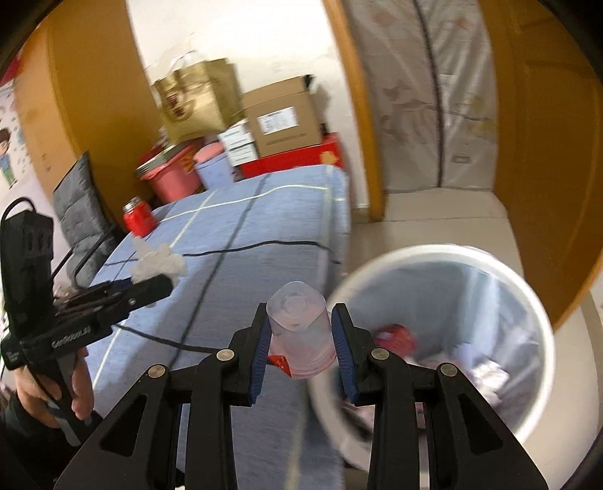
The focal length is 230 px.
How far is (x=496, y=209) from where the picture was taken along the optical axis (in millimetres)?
942

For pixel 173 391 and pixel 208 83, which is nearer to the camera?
pixel 173 391

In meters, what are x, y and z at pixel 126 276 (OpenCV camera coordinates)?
(-0.373, 0.049, 0.395)

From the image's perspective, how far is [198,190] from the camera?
993 millimetres

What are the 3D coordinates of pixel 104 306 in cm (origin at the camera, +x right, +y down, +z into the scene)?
(-13.2, 3.6, 11.3)

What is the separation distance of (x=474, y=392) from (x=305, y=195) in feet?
1.296

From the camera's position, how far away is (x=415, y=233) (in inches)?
39.86

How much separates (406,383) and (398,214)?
3.996 ft

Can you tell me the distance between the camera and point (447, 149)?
1.018 metres

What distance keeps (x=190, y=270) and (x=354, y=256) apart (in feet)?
2.610

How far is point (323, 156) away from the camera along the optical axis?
814mm

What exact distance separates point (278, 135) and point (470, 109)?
3.450 ft

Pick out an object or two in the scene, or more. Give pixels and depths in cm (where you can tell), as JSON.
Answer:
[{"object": "clear plastic cup", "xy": [302, 332]}, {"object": "tissue", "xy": [158, 264], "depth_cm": 16.3}, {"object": "red can", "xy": [140, 217], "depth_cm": 50.8}, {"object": "white trash bin", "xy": [543, 332]}]

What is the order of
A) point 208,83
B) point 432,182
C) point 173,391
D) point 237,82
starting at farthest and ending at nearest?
point 432,182 → point 237,82 → point 208,83 → point 173,391

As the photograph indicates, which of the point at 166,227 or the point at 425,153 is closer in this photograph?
the point at 166,227

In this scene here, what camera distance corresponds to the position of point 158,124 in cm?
92.4

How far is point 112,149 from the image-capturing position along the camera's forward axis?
69.1 cm

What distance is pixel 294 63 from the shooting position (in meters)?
0.707
